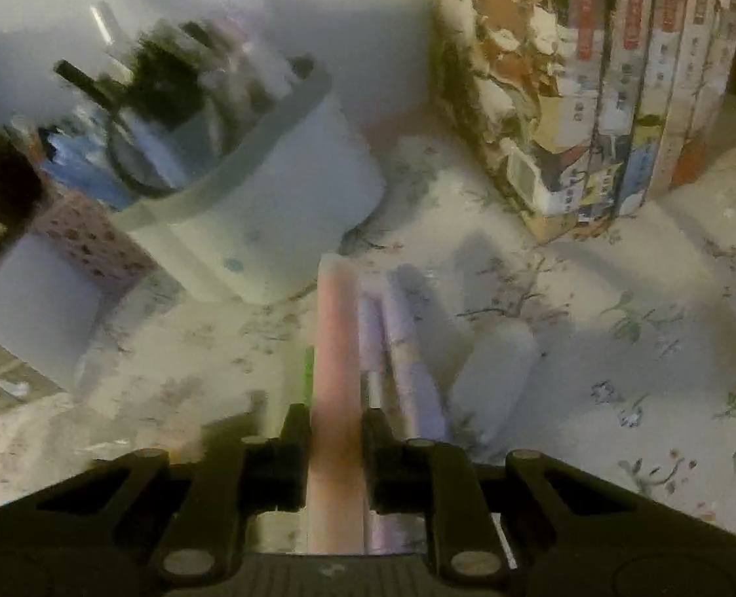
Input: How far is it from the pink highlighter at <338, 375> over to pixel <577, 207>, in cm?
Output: About 12.7 cm
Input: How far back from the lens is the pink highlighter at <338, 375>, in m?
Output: About 0.147 m
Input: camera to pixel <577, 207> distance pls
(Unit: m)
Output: About 0.196 m
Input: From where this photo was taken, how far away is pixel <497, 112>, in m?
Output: About 0.221 m
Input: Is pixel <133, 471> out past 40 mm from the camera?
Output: Yes
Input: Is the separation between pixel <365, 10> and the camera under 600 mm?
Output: Yes
